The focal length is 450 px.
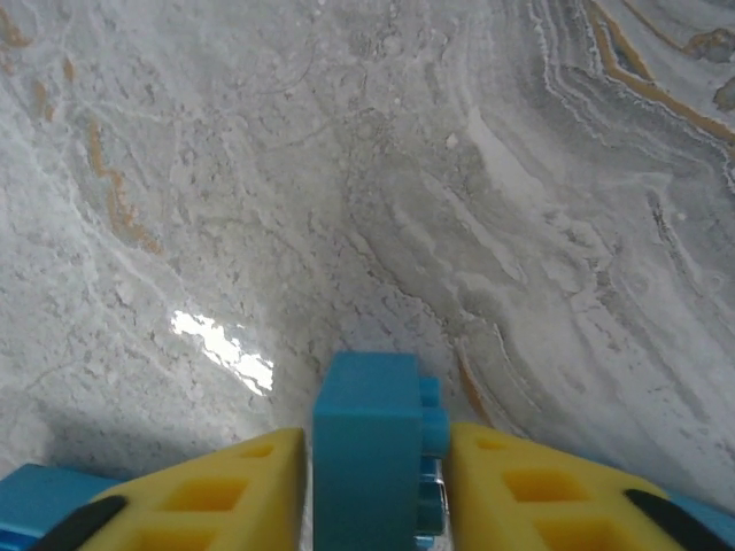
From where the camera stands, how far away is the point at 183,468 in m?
0.071

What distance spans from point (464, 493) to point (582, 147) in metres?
0.075

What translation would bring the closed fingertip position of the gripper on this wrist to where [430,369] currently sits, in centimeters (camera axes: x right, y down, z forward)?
(1.3, -1.3, 1.4)

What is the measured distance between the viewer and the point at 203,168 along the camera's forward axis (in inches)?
4.06

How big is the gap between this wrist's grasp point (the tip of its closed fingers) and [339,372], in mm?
17

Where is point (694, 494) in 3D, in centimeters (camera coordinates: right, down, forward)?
(7.9, 5.3, 10.8)

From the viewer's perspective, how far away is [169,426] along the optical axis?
11.4 cm

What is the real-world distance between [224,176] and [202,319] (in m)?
0.035

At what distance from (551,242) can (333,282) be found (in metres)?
0.051

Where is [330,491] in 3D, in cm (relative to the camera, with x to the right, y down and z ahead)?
(-0.7, 3.8, 7.8)

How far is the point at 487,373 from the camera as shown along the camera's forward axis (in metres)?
0.106

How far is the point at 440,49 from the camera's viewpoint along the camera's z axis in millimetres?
96

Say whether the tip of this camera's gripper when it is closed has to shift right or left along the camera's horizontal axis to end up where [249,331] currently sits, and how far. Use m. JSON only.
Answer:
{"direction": "left", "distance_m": 0.030}

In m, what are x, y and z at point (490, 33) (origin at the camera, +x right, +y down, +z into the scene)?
(0.026, -0.052, 0.095)

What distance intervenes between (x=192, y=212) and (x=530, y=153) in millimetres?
78

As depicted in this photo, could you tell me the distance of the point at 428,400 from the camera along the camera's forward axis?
9.4 cm

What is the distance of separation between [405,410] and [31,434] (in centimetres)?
10.5

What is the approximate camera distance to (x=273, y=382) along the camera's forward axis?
0.110 metres

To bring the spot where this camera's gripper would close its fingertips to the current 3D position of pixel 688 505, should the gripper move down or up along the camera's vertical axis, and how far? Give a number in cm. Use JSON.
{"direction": "down", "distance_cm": 1.9}

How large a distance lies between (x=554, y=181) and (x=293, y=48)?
0.064m

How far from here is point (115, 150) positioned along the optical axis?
0.104 metres

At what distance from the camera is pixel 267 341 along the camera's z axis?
0.356 feet
